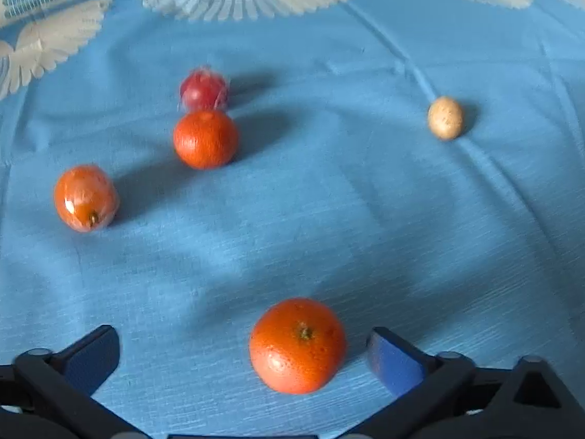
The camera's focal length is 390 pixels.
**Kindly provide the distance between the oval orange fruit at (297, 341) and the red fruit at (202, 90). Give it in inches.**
6.7

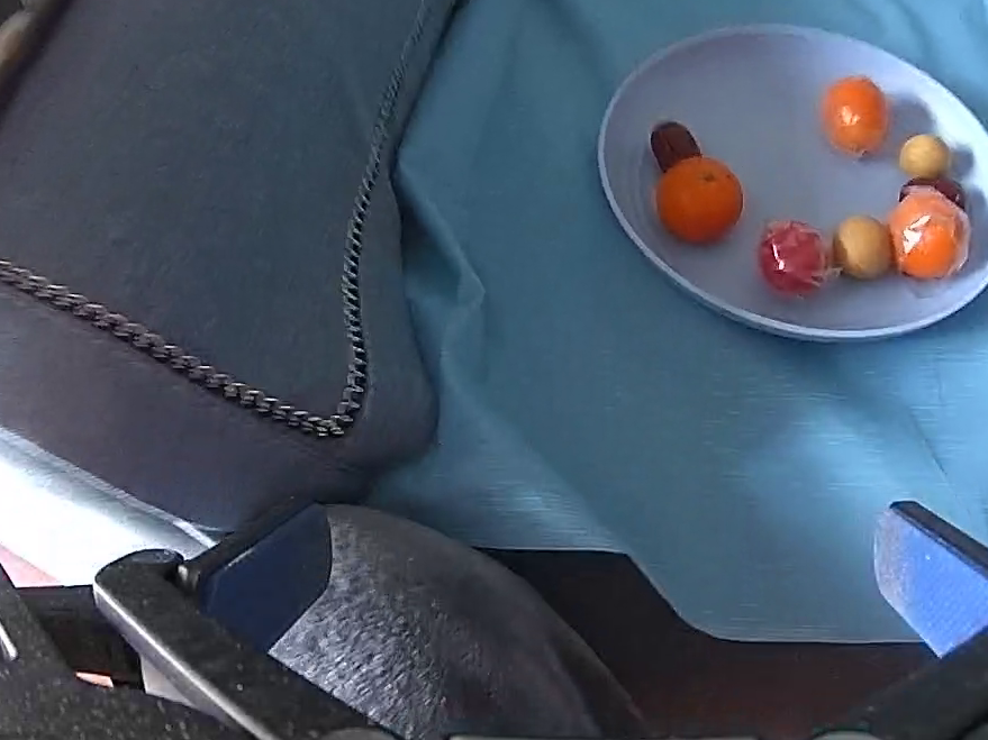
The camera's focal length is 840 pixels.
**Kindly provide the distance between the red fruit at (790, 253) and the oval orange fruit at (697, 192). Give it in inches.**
1.9

